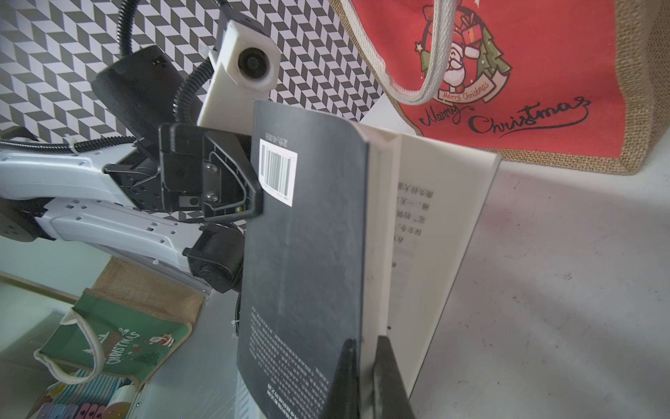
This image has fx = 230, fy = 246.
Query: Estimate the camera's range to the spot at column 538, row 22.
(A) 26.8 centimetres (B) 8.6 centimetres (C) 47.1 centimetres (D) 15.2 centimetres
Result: D
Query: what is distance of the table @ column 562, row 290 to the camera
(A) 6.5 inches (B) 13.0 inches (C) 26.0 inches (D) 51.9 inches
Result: A
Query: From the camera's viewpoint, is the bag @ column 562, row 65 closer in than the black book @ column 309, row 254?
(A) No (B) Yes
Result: A
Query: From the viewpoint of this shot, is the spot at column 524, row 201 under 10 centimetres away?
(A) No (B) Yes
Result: A
